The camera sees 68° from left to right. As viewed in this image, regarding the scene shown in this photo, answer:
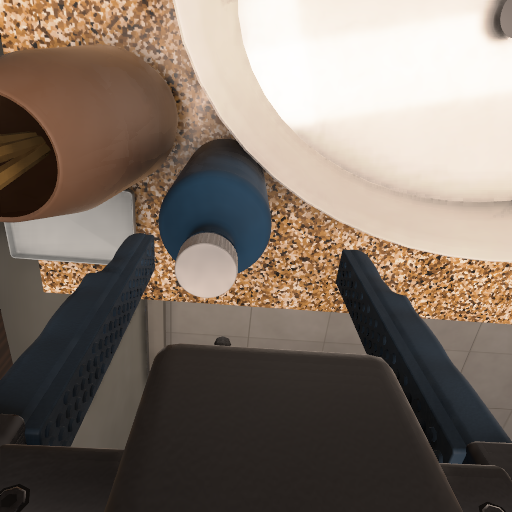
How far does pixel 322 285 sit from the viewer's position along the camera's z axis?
0.478 metres

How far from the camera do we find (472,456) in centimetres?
7.6

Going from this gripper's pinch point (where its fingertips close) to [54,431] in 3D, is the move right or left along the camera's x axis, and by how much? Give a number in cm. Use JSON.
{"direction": "left", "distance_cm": 3.8}

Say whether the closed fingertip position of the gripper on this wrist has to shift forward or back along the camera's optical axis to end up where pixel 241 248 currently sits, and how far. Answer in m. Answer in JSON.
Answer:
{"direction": "forward", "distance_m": 0.091}

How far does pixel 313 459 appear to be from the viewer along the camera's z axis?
0.036 m

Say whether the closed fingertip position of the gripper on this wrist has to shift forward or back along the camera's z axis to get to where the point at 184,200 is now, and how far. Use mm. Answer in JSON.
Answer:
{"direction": "forward", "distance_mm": 88}

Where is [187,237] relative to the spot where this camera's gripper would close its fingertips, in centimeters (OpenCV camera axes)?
(-4.1, -1.3, 8.1)

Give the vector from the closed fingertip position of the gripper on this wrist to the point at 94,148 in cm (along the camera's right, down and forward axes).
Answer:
(-8.6, -6.1, 4.4)

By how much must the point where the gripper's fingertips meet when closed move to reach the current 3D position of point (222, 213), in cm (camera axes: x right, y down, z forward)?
(-1.8, -2.9, 8.1)

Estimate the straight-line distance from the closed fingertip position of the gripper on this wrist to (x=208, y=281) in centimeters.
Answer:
5.9

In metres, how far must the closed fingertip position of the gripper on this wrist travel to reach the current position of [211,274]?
0.056

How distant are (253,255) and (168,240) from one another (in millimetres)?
61

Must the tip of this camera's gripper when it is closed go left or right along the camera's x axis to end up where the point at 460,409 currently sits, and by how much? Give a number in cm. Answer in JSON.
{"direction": "right", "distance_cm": 5.0}

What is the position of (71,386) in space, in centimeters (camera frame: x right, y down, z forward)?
(-4.2, 2.9, 8.6)

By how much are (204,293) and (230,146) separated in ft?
0.591

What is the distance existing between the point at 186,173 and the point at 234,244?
0.070 metres

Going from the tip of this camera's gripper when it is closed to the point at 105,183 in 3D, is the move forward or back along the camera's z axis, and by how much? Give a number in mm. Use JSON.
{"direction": "forward", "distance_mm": 67}

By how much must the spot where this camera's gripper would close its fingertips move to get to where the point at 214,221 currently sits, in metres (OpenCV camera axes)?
(-0.023, -0.024, 0.077)

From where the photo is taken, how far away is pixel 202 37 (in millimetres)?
289

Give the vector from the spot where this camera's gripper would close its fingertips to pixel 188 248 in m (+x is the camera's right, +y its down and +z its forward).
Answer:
(-0.034, -0.006, 0.043)
